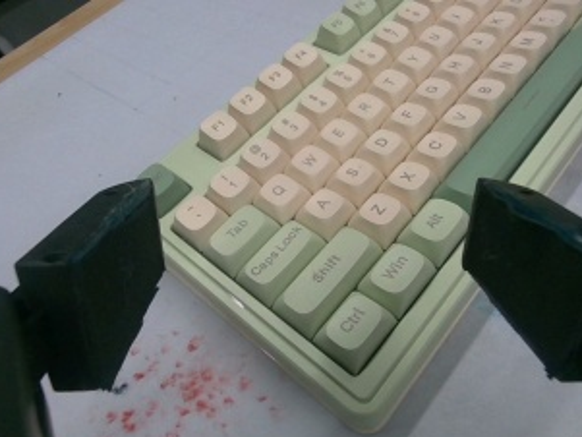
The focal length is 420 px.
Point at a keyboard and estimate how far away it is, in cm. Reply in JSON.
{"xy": [436, 93], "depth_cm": 18.1}
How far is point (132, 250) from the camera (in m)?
0.09
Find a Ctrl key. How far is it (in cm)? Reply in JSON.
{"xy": [350, 337], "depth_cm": 13.0}
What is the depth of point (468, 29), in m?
0.20
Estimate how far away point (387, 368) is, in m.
0.13
